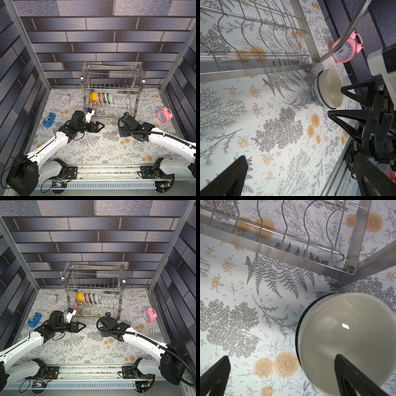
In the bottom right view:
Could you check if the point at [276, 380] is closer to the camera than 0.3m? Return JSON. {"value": true}
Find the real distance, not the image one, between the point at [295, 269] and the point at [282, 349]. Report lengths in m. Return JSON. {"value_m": 0.14}
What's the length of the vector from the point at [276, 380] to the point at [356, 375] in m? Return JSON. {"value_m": 0.15}
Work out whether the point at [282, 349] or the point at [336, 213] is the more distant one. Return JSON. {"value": "point at [336, 213]"}
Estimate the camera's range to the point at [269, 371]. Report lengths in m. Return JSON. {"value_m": 0.18}
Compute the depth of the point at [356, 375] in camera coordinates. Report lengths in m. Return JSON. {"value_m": 0.08}
